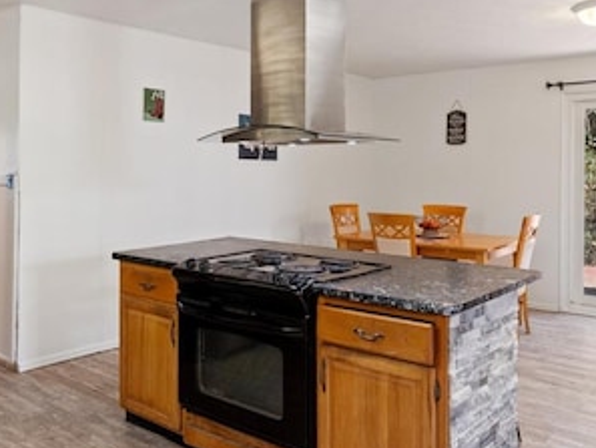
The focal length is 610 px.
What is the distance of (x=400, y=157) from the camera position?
6941 mm

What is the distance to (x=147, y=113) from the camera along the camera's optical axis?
4605mm

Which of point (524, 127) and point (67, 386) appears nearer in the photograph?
point (67, 386)

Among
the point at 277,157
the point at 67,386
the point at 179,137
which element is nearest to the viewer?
the point at 67,386

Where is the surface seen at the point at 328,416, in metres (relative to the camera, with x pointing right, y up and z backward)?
(0.11, -0.72, -2.39)

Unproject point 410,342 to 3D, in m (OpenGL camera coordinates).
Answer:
(0.38, -0.39, -2.14)

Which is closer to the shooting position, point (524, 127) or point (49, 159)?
point (49, 159)

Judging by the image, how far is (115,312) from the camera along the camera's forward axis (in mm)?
4537

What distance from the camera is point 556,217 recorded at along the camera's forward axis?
19.5ft

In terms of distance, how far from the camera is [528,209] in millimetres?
6097

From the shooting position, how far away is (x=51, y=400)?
140 inches

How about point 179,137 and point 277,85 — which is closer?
point 277,85

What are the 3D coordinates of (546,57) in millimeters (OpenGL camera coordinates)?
(2316, 1576, -5707)

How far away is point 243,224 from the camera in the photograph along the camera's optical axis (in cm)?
555

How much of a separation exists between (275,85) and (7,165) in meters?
2.22

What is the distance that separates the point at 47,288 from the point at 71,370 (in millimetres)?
569

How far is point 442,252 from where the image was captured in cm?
471

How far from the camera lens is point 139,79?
453cm

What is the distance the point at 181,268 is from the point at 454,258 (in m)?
2.52

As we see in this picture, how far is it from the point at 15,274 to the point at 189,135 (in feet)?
5.77

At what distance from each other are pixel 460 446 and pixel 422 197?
481 centimetres

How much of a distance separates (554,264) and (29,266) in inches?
184

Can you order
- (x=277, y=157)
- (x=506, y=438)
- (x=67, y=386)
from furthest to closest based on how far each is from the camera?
(x=277, y=157) > (x=67, y=386) > (x=506, y=438)
